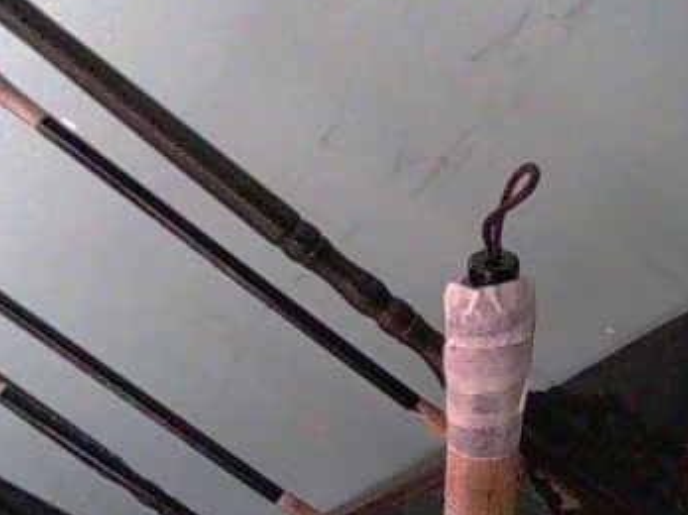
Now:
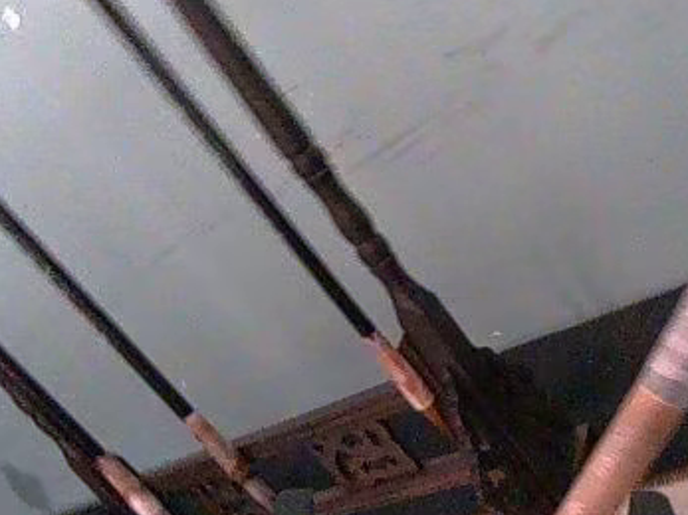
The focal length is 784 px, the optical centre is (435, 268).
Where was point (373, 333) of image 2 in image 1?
[417, 403]
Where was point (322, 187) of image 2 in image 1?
[319, 265]
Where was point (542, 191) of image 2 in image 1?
[615, 175]
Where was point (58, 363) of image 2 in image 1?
[207, 423]
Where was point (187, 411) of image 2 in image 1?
[277, 493]
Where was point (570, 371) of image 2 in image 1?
out of view
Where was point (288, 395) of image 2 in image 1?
[419, 422]
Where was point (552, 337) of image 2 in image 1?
[668, 326]
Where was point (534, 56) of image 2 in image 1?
[565, 35]
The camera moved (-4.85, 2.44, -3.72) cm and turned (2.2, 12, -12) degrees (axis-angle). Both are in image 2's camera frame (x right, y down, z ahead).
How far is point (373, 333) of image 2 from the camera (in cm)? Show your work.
Same point in image 1: (417, 403)
Lens distortion: small
With the camera's turn undone = (417, 403) rotated by (-2.2, -12, 12) degrees = (217, 414)
Shift in x = 217 - 373 = -156 px
Pixels from centre = 217 - 435 = -218 px
Depth = (focal length × move right - pixels from centre × move ahead) / shift = (784 × (-4.85) - (-218) × (-3.72)) / (-156) = (-3802.4 - 810.96) / (-156) = -4613.36 / (-156) = 29.6 cm
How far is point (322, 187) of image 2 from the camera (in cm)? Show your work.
Same point in image 1: (319, 265)
Lens distortion: small
With the camera's turn undone = (319, 265) rotated by (-2.2, -12, 12) degrees = (145, 252)
Shift in x = 145 - 322 = -177 px
Pixels from centre = 145 - 435 = -290 px
Depth = (focal length × move right - pixels from centre × move ahead) / shift = (784 × (-4.85) - (-290) × (-3.72)) / (-177) = (-3802.4 - 1078.8) / (-177) = -4881.2 / (-177) = 27.6 cm
